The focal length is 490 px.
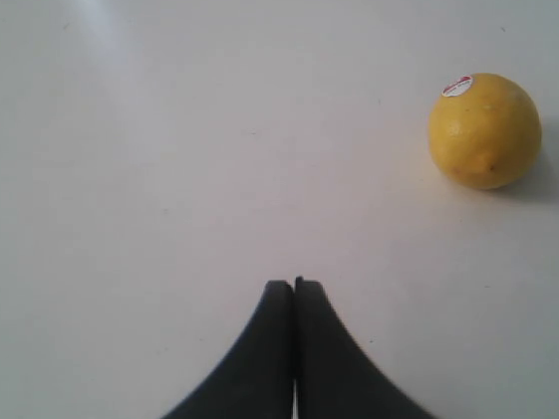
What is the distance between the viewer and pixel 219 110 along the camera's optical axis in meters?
0.336

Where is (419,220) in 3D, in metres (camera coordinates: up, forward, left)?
(-0.006, 0.261, -0.075)

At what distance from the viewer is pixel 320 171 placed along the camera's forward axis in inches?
11.41

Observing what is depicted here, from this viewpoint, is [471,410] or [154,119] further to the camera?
[154,119]

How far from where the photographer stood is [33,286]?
0.262 meters

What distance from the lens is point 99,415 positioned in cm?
21.8

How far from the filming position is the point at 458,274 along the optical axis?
0.785 feet

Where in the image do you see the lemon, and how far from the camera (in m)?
(484, 131), 0.232 m

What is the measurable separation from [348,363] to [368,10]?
0.369 meters

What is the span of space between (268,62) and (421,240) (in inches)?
7.42

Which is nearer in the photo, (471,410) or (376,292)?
(471,410)

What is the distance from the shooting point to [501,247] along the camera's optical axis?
246 millimetres

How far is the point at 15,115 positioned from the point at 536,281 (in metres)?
0.350

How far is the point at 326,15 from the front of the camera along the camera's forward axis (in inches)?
15.62

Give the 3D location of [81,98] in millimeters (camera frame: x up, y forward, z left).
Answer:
(82, 363, 146)

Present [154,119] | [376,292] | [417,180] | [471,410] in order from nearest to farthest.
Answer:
[471,410] → [376,292] → [417,180] → [154,119]

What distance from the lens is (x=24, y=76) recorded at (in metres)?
0.389

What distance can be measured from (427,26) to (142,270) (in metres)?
0.276
